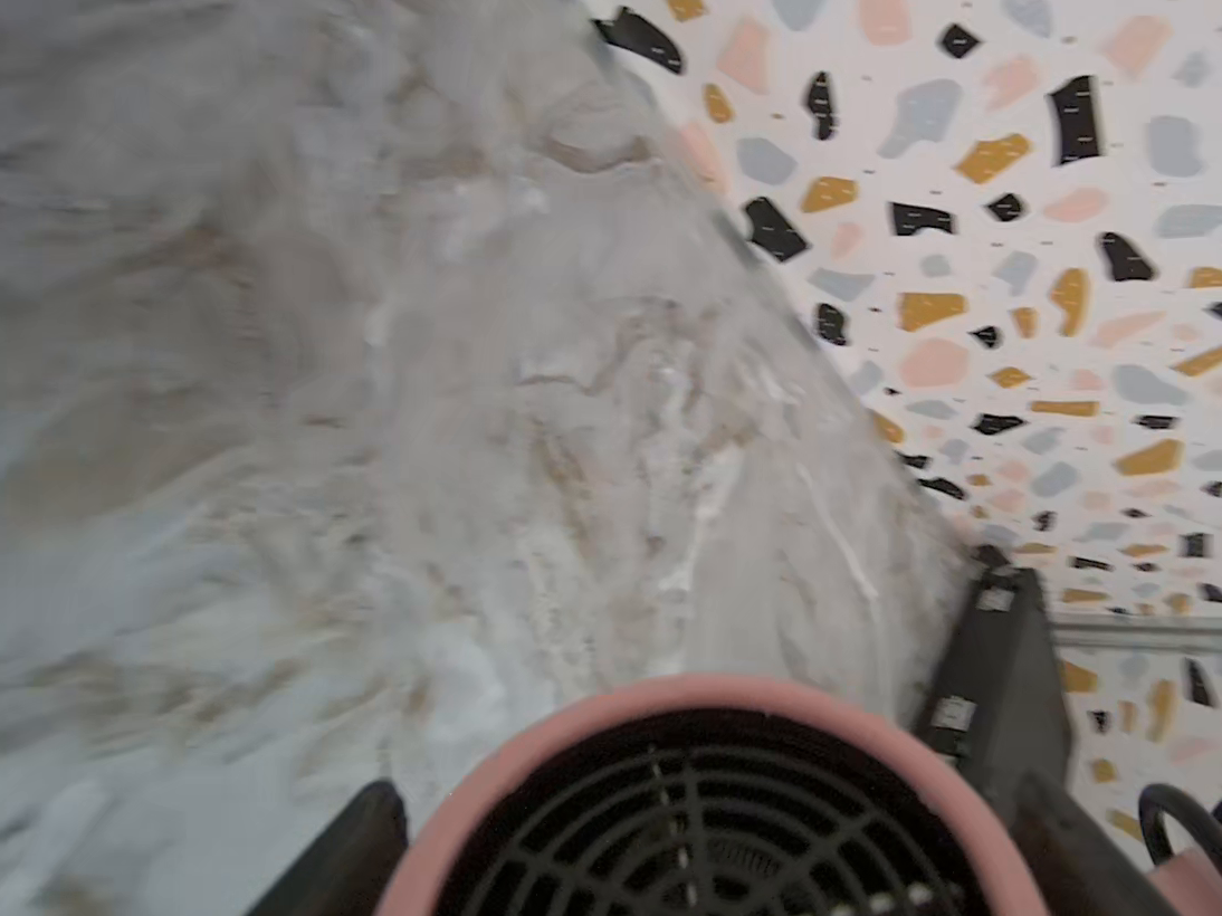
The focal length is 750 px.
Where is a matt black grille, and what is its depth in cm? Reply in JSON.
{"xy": [717, 878], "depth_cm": 7.1}
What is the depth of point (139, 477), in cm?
21.1
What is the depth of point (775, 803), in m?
0.081
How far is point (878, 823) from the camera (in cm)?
7.5
